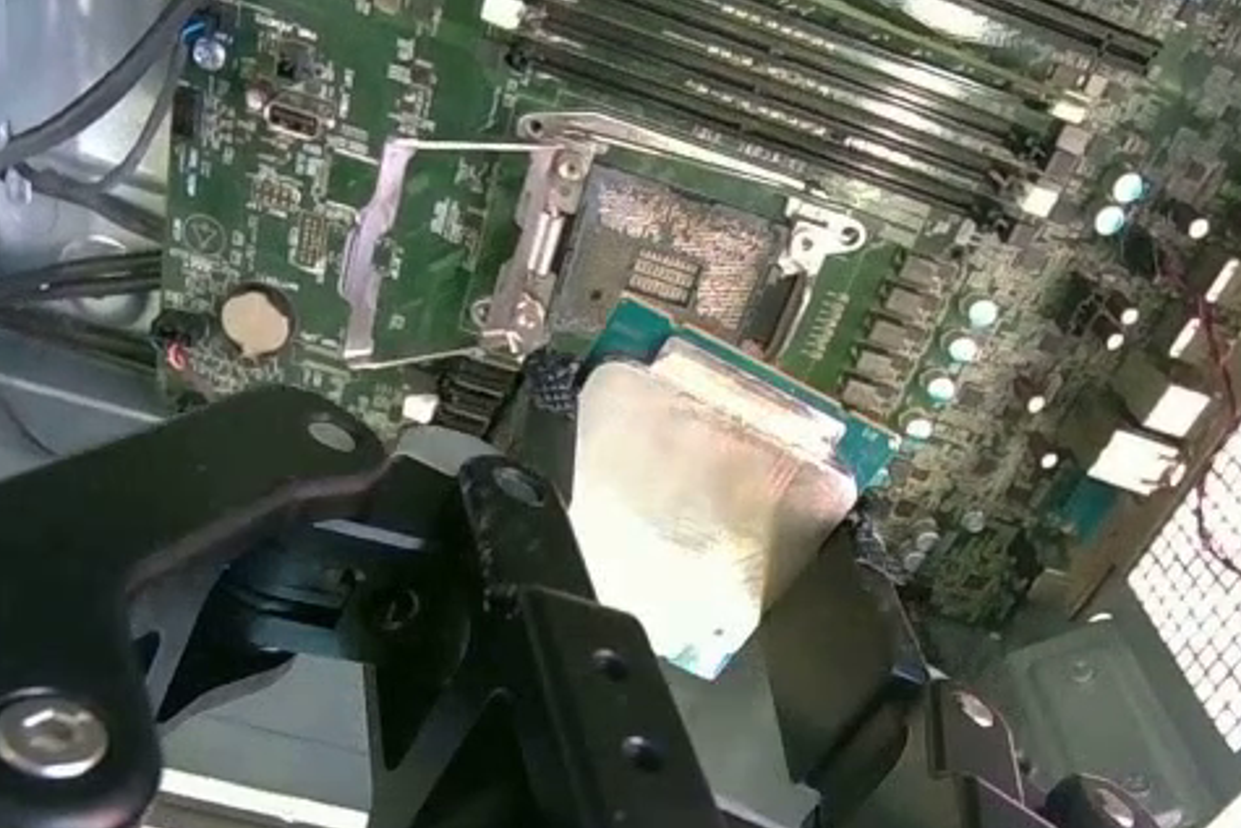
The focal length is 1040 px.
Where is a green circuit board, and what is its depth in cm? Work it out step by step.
Position in the image: (954, 90)
Opposite edges: (216, 29), (1236, 328)
Span in the image = sqrt((1236 - 216)^2 + (328 - 29)^2) = 1063 px
Actual span: about 29.4 cm
Distance from the camera = focal length * actual span / span in the image = 1040 * 29.4 / 1063 = 28.8 cm
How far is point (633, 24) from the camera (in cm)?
26.5
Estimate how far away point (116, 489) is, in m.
0.08
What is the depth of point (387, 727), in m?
0.10
